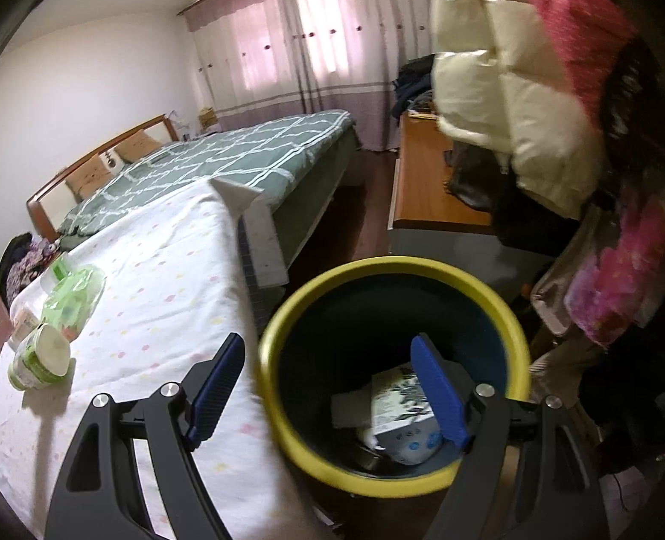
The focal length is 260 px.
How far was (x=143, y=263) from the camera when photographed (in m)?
0.28

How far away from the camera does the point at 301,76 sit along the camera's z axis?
2318 mm

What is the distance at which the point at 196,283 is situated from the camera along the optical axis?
0.761 feet

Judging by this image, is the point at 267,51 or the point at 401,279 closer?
the point at 401,279

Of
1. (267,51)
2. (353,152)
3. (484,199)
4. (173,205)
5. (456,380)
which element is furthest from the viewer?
(267,51)

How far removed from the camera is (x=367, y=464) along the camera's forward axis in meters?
0.28

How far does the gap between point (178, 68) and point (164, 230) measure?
3.64m

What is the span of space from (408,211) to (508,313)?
0.44 metres

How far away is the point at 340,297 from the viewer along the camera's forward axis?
29.1 cm

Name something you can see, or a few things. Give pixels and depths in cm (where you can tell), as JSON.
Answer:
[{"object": "green-labelled bottle", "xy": [42, 360]}, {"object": "green bag", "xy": [74, 298]}, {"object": "yellow-rimmed bin", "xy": [394, 362], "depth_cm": 35.9}, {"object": "printed box", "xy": [404, 411], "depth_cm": 26.1}, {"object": "wooden desk", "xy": [436, 179], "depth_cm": 72.4}]

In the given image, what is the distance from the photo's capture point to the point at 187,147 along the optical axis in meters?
2.12

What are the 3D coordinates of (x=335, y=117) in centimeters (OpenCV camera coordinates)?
(2.5, -110.6, 167.5)

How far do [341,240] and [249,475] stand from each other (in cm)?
156.2

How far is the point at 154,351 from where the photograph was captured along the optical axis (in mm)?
175

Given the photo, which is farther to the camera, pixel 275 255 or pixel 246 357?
pixel 275 255

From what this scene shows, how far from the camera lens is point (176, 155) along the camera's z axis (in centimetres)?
195.2

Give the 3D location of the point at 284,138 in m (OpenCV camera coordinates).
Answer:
(-0.275, -0.754, 1.357)

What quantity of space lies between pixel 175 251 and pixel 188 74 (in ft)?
12.39
